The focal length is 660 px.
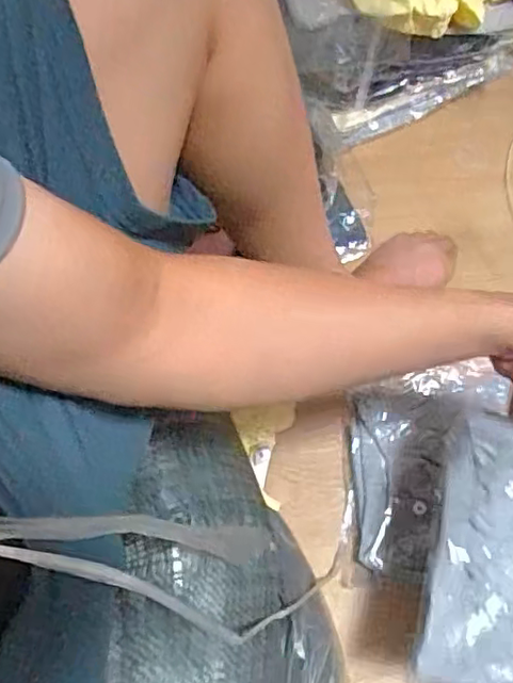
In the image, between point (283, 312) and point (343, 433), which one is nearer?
point (283, 312)

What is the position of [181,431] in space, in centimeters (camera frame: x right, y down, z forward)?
(-5.7, 7.4, 53.8)

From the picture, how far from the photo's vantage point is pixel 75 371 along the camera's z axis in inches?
12.89

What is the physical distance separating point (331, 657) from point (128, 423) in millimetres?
299

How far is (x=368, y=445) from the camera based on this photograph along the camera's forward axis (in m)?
0.625

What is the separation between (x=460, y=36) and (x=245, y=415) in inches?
18.97

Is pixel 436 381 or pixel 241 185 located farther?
pixel 436 381

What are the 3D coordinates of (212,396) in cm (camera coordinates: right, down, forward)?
(-2.2, 3.2, 36.8)

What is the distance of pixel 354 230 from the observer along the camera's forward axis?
72.7 cm

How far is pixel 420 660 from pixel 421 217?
472 millimetres

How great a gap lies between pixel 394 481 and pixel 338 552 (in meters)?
0.085

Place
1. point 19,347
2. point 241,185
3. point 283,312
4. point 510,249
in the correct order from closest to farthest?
point 19,347 → point 283,312 → point 241,185 → point 510,249

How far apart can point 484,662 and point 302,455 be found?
0.256 m

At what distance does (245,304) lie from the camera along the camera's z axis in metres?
0.365

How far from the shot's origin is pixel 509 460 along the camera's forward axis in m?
0.460

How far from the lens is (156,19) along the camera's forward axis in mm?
367

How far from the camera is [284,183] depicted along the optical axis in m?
0.472

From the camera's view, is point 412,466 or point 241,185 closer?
point 241,185

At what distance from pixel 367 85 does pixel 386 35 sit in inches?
2.09

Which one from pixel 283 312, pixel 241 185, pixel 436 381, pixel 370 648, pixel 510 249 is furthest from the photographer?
pixel 510 249

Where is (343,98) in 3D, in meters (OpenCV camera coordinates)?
(0.100, -0.264, 0.722)

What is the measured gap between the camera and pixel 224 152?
42.8 centimetres

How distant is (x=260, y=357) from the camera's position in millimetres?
369
